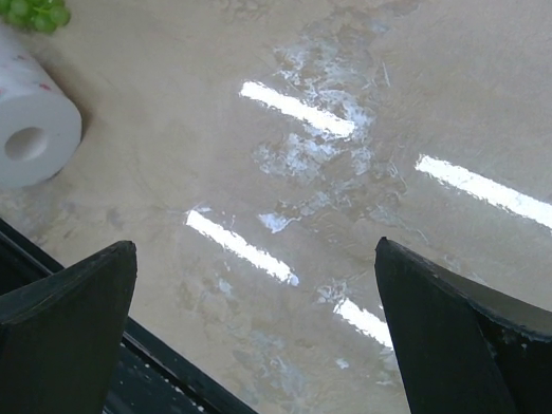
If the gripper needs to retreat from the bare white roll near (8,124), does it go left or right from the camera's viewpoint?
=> Right.
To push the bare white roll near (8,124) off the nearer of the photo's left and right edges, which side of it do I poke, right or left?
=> Right.
